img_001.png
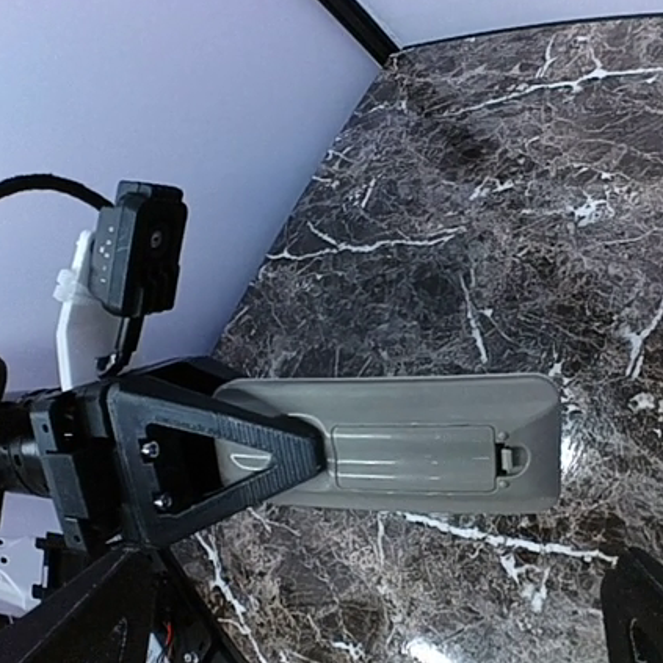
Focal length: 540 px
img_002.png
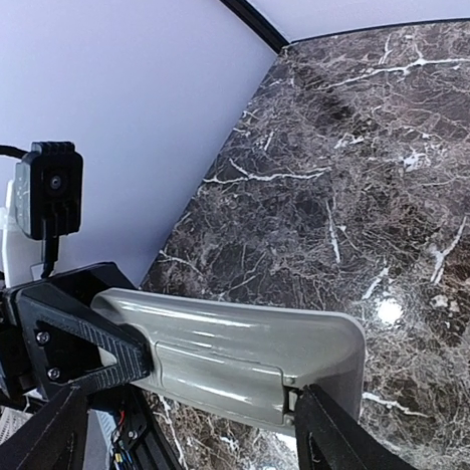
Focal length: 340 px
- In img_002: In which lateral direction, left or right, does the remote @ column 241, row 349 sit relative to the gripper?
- Right.
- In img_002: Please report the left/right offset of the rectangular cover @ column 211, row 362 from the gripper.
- Right 0.7 centimeters.
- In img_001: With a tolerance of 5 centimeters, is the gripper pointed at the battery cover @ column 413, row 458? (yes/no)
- Yes.
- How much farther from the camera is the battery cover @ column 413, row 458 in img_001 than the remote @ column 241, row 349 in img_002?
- 6.6 centimeters.
